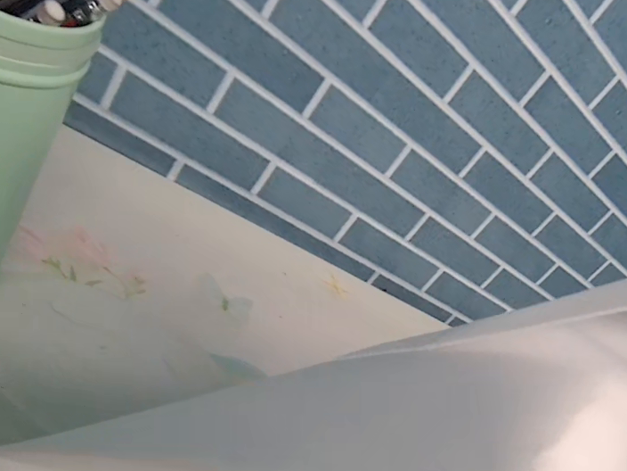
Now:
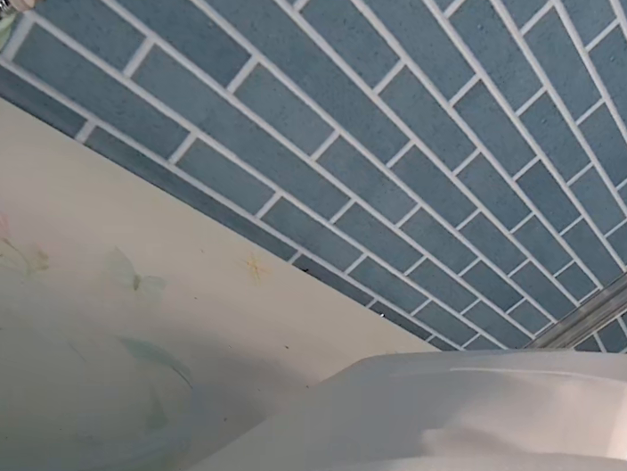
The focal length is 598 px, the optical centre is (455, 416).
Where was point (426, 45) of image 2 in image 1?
[494, 46]
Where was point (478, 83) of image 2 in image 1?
[548, 80]
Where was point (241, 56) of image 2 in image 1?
[315, 80]
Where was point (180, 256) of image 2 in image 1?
[265, 279]
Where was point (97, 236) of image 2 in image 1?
[189, 263]
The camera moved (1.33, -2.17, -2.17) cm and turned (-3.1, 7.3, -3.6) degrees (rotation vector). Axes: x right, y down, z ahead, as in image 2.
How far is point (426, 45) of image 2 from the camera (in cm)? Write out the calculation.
Same point in image 1: (494, 46)
Lens distortion: small, but non-square pixels can throw off triangulation
Depth ≈ 51.2 cm
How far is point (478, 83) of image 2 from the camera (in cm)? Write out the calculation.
Same point in image 1: (548, 80)
Lens distortion: small, but non-square pixels can throw off triangulation
Depth ≈ 55.8 cm
